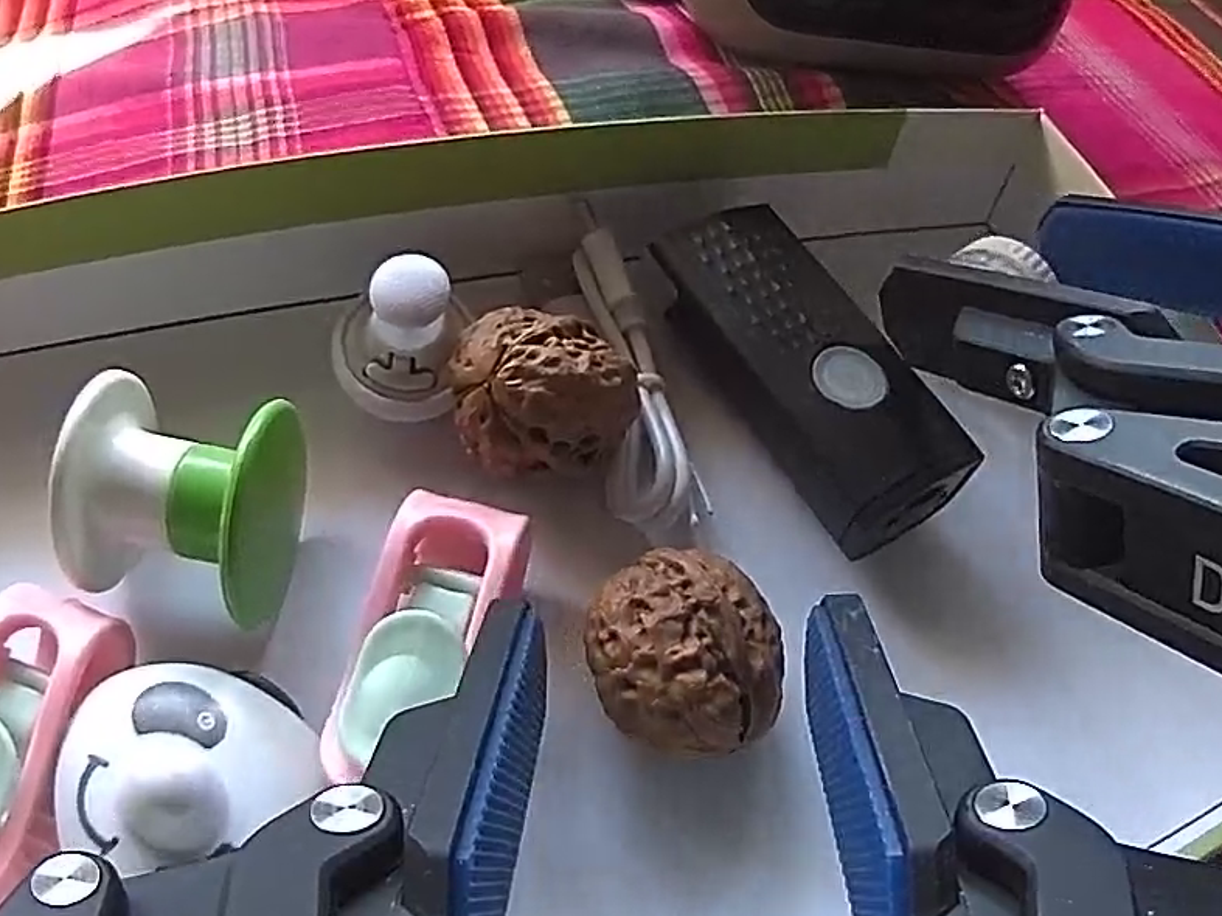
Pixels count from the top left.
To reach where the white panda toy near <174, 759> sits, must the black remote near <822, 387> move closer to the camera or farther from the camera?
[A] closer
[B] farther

[A]

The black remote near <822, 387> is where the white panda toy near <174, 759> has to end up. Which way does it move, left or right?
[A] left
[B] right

[B]

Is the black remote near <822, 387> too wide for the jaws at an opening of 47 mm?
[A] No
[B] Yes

[A]

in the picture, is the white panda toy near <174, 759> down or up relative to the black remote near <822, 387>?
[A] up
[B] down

[B]

